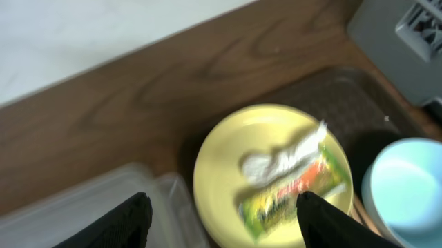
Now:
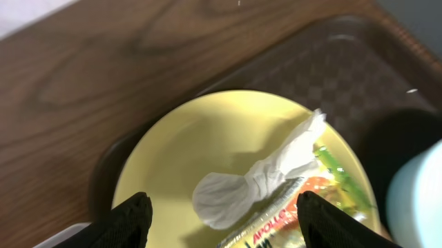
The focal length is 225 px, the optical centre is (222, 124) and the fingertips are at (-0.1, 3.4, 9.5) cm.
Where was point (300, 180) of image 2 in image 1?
[308, 162]
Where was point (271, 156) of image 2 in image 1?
[292, 147]
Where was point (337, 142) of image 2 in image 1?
[333, 144]
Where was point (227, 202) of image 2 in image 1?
[263, 171]
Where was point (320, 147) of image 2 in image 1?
[322, 146]
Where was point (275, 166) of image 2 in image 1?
[294, 153]
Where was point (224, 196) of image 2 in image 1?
[261, 168]
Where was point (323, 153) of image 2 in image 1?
[324, 149]
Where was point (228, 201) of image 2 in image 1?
[264, 170]
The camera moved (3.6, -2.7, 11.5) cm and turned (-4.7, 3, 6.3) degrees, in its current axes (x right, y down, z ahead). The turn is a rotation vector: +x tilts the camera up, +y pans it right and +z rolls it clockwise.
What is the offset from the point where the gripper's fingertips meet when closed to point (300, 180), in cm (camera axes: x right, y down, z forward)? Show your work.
Same point in image 1: (308, 162)
Lens distortion: small
With the camera's turn undone = (308, 162) rotated by (4.7, -3, -6.3) degrees = (297, 134)
Parallax in y = 134 - 180 = -46 px
Pixels from centre = 134 - 124 = 10 px
Depth = (focal length · move down - pixels from centre · move ahead) / parallax = (225 · (-2.7) - 10 · 11.5) / (-46) = (-607.5 - 115) / (-46) = -722.5 / (-46) = 15.7 cm
Right of the camera = (x - centre x) · depth / focal length = (300 - 222) · 15.7 / 225 = 5.4 cm
Down from the camera = (y - centre y) · depth / focal length = (180 - 124) · 15.7 / 225 = 3.9 cm
Offset = (right, down, depth) - fingertips = (5.4, 3.9, 15.7) - (-0.1, 3.4, 9.5) = (5.5, 0.5, 6.2) cm
Between the fingers? no
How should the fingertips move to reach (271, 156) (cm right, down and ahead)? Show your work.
Same point in image 1: (292, 147)
Lens distortion: small
With the camera's turn undone = (292, 147) rotated by (4.7, -3, -6.3) degrees = (280, 121)
Parallax in y = 121 - 156 = -35 px
Pixels from centre = 121 - 124 = -3 px
Depth = (focal length · move down - pixels from centre · move ahead) / parallax = (225 · (-2.7) - (-3) · 11.5) / (-35) = (-607.5 - (-34.5)) / (-35) = -573 / (-35) = 16.4 cm
Right of the camera = (x - centre x) · depth / focal length = (271 - 222) · 16.4 / 225 = 3.6 cm
Down from the camera = (y - centre y) · depth / focal length = (156 - 124) · 16.4 / 225 = 2.3 cm
Offset = (right, down, depth) - fingertips = (3.6, 2.3, 16.4) - (-0.1, 3.4, 9.5) = (3.7, -1.1, 6.9) cm
Between the fingers? no
